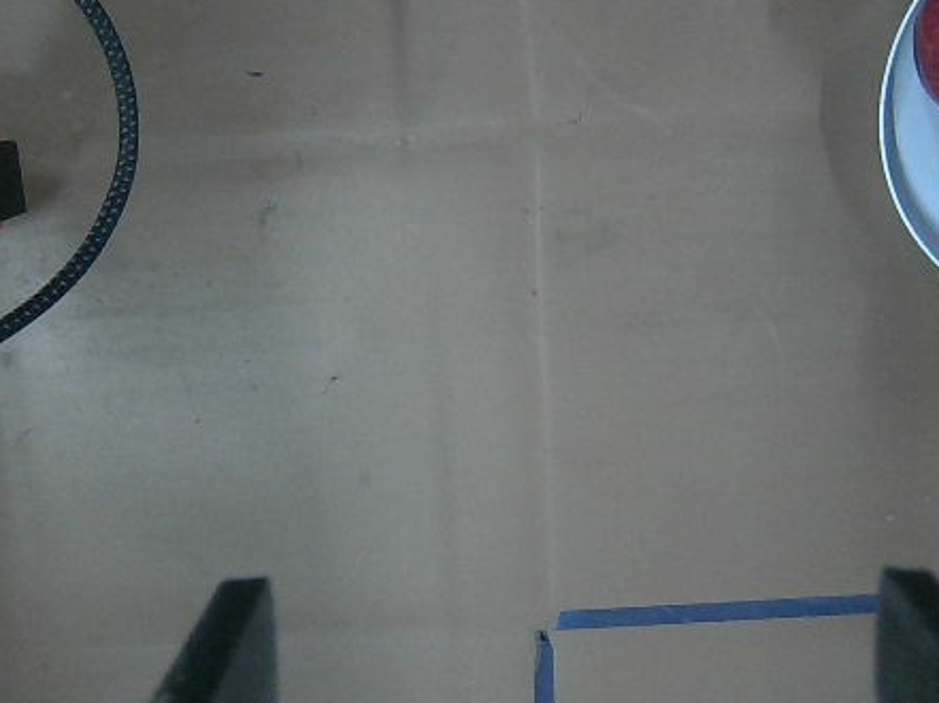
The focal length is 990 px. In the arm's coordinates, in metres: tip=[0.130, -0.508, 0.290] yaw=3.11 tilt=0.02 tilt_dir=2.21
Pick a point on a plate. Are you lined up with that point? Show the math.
Plate: pixel (933, 156)
Going straight down, the gripper lands at: (518, 293)
Offset right in the image ≈ 0.181 m
Offset up in the image ≈ 0.059 m
Image right, in the arm's axes = (cos(yaw), sin(yaw)) = (cos(3.11), sin(3.11)) = (-1.000, 0.032)
Image up, in the arm's axes = (-sin(yaw), cos(yaw)) = (-0.032, -1.000)
Move = offset right × image right + offset up × image up = 0.181 × (-1.000, 0.032) + 0.059 × (-0.032, -1.000) = (-0.183, -0.053) m
Target = tip + move = (0.130, -0.508) + (-0.183, -0.053) = (-0.053, -0.561) m
Length of the move = √((-0.183)² + (-0.053)²) = 0.191 m
Lined up (within 0.02 m)? 0.191 ≥ 0.02, so no
